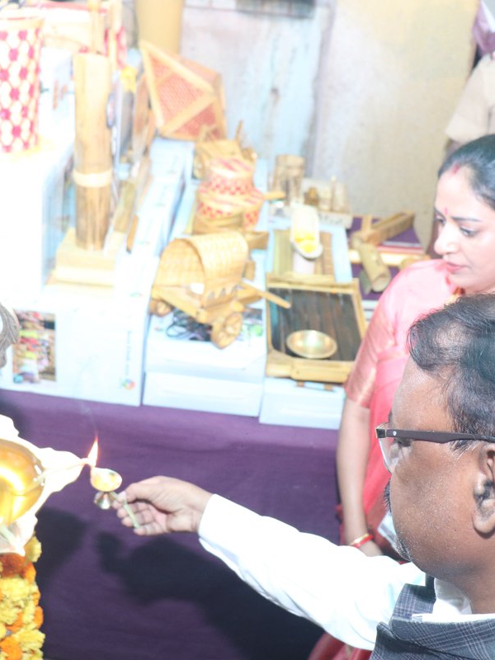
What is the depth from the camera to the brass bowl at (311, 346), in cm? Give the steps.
Opposite edges: (285, 344), (337, 344)
Physical size parallel to the image plane ≈ 16.9 cm
Size in pixels = 337 − 285 = 52 px
Focal length ≈ 780 px
Distance from the camera = focal length × physical size / size in pixels = 780 × 16.9 / 52 = 253.5 cm
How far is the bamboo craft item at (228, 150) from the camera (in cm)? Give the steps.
Opposite edges: (193, 154), (256, 155)
Physical size parallel to the image plane ≈ 28.4 cm
Size in pixels = √((256 − 193)² + (155 − 154)²) = 63 px
Distance from the camera = focal length × physical size / size in pixels = 780 × 28.4 / 63 = 351.6 cm
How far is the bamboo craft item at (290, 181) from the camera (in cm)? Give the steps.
Opposite edges: (295, 155), (286, 202)
Physical size parallel to the image plane ≈ 23.1 cm
Size in pixels = √((295 − 286)² + (202 − 155)²) = 48 px
Distance from the camera = focal length × physical size / size in pixels = 780 × 23.1 / 48 = 375.4 cm
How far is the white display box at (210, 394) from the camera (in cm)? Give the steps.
Opposite edges: (143, 388), (261, 400)
Physical size parallel to the image plane ≈ 36.8 cm
Size in pixels = √((261 − 143)² + (400 − 388)²) = 119 px
Distance from the camera = focal length × physical size / size in pixels = 780 × 36.8 / 119 = 241.2 cm
